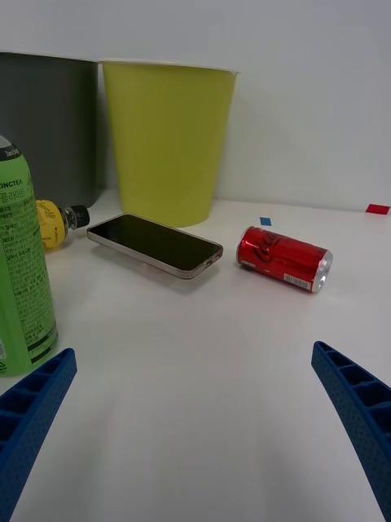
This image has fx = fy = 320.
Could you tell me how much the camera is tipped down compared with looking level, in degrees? 29
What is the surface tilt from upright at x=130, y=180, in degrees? 6
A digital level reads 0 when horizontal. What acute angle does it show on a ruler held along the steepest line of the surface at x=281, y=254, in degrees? 54
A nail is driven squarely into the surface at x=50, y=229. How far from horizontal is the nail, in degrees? 8
